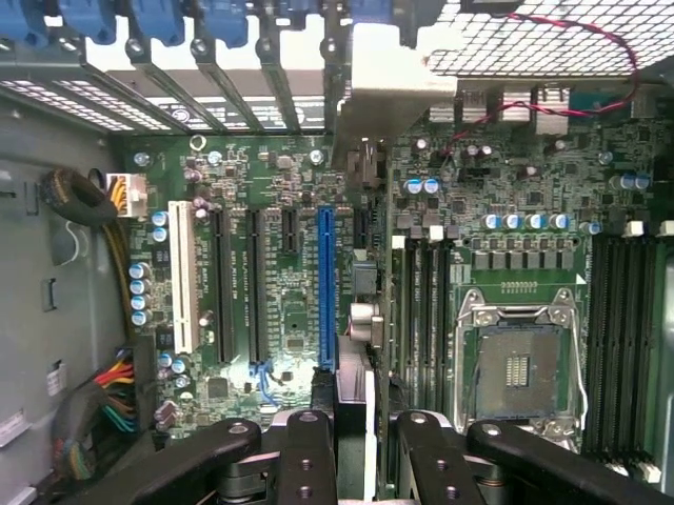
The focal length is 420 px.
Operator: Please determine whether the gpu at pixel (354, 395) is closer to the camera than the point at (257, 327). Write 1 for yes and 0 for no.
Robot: 1
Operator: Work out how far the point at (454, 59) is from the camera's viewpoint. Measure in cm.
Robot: Looks like 18.1 cm.
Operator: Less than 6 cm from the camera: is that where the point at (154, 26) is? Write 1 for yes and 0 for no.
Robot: 0
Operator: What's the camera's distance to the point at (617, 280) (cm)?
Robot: Its depth is about 24.8 cm.
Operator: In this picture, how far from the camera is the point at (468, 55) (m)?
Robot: Looks like 0.176 m.
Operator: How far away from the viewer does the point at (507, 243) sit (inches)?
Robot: Its depth is about 9.7 in.
